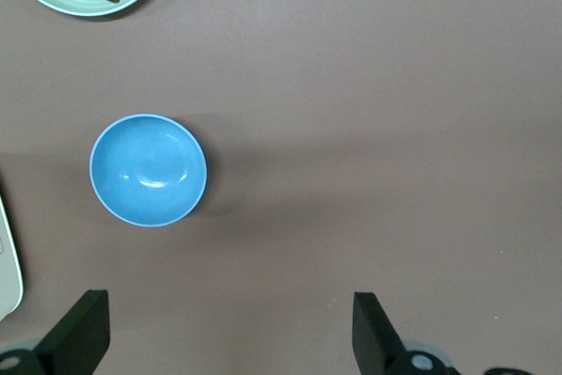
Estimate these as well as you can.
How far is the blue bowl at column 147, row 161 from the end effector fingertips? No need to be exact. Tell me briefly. The blue bowl at column 147, row 161 lies roughly 37 centimetres from the fingertips.
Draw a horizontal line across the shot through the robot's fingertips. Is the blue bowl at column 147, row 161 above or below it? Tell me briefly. The blue bowl at column 147, row 161 appears above the robot's fingertips in the shot.
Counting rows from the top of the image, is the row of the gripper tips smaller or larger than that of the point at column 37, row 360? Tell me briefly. The row number is smaller for the gripper tips.
